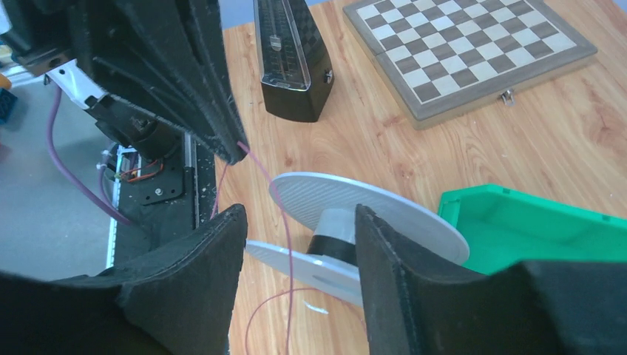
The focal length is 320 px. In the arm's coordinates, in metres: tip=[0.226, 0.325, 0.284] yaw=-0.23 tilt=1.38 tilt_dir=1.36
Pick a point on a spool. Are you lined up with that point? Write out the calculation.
Spool: pixel (321, 196)
Where the gripper would land if lowered straight down: (322, 271)
Offset right in the picture ≈ 0.001 m
Offset up in the picture ≈ 0.062 m
Picture right, in the arm's axes = (cos(yaw), sin(yaw)) = (cos(-0.23), sin(-0.23)) = (0.974, -0.228)
Picture up, in the arm's axes = (-sin(yaw), cos(yaw)) = (0.228, 0.974)
Move = offset right × picture right + offset up × picture up = 0.001 × (0.974, -0.228) + 0.062 × (0.228, 0.974) = (0.015, 0.060) m
New position = tip + move = (0.226, 0.325) + (0.015, 0.060) = (0.241, 0.385) m
Length of the move = √(0.015² + 0.060²) = 0.062 m
Lined up (within 0.02 m)? 0.062 ≥ 0.02, so no
